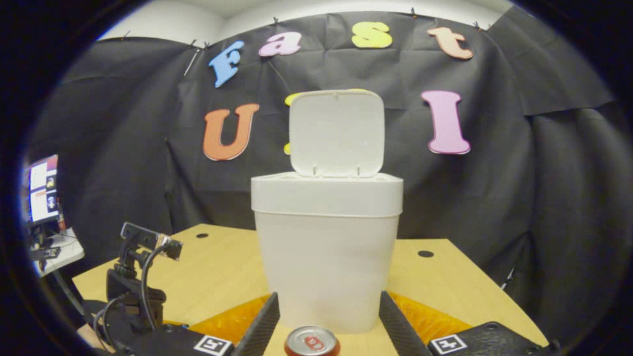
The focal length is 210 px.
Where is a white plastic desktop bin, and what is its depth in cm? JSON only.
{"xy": [326, 206], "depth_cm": 22.8}
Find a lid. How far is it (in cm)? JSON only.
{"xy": [337, 117], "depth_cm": 37.3}
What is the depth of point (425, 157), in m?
0.674
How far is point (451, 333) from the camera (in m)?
0.076
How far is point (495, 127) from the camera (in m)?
0.567
